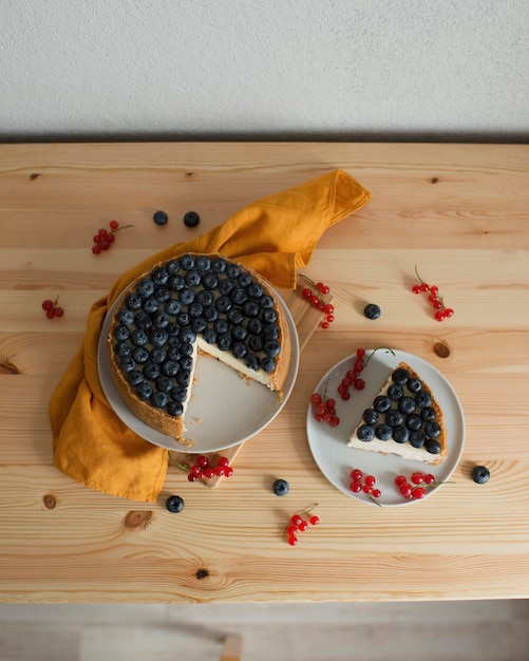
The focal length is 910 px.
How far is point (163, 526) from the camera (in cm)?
102.7
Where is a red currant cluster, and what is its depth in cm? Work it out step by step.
Position in the image: (433, 298)
Endpoints: (415, 266), (448, 317)
Size in the image = √((448 − 415)² + (317 − 266)²) = 61 px
Physical size ≈ 7.2 cm
Distance = focal length × physical size / size in the image = 910 × 7.2 / 61 = 107.4 cm
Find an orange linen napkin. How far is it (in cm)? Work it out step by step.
Position in the image: (239, 240)
Endpoints: (64, 471), (337, 170)
Size in the image = √((337 − 64)² + (471 − 170)²) = 406 px
Physical size ≈ 46.5 cm
Distance = focal length × physical size / size in the image = 910 × 46.5 / 406 = 104.2 cm
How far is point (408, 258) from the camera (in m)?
1.104
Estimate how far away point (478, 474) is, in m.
1.027
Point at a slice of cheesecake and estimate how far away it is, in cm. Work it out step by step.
Position in the image: (403, 420)
Endpoints: (388, 378), (419, 460)
Size in the image = √((419 − 388)² + (460 − 378)²) = 88 px
Physical size ≈ 9.8 cm
Distance = focal length × physical size / size in the image = 910 × 9.8 / 88 = 101.3 cm
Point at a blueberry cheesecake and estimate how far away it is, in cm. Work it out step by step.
Position in the image: (193, 329)
Endpoints: (113, 376), (274, 294)
Size in the image = √((274 − 113)² + (376 − 294)²) = 181 px
Physical size ≈ 19.6 cm
Distance = focal length × physical size / size in the image = 910 × 19.6 / 181 = 98.5 cm
